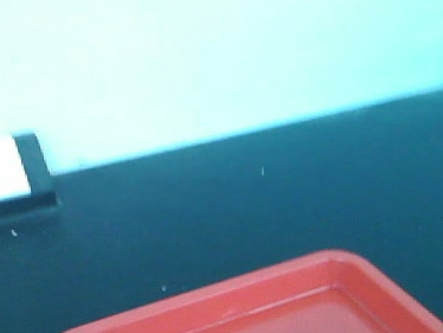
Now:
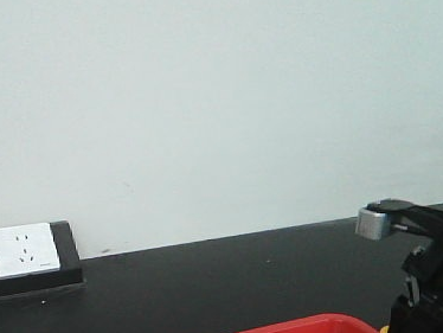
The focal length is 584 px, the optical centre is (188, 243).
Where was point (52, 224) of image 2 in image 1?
[17, 139]
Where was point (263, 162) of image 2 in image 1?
[257, 54]
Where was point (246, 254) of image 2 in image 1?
[238, 164]
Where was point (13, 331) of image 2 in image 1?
out of view
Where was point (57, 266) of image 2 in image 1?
[26, 189]
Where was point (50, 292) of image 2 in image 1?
[21, 219]
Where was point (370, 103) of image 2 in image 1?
out of view
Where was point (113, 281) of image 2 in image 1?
[90, 203]
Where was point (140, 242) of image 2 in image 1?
[119, 152]
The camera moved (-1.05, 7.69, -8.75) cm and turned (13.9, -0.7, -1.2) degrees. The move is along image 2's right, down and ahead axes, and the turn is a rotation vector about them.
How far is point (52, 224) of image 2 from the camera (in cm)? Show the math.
Same point in image 1: (17, 139)
Lens distortion: small
With the camera's turn undone = (17, 139) rotated by (-13.9, 0.7, 1.2) degrees = (28, 279)
Parallax in y = 279 − 224 = 55 px
Pixels from centre = 279 − 243 = 36 px
Depth = (focal length × move down − pixels from centre × move ahead) / parallax = (584 × 7.69 − 36 × (-8.75)) / 55 = (4490.96 − (-315)) / 55 = 4805.96 / 55 = 87.4 cm
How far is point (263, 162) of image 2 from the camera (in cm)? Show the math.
Same point in image 1: (257, 54)
Lens distortion: small
With the camera's turn undone = (257, 54) rotated by (-13.9, 0.7, 1.2) degrees = (263, 203)
Parallax in y = 203 − 162 = 41 px
Pixels from centre = 203 − 243 = -40 px
Depth = (focal length × move down − pixels from centre × move ahead) / parallax = (584 × 7.69 − (-40) × (-8.75)) / 41 = (4490.96 − 350) / 41 = 4140.96 / 41 = 101.0 cm
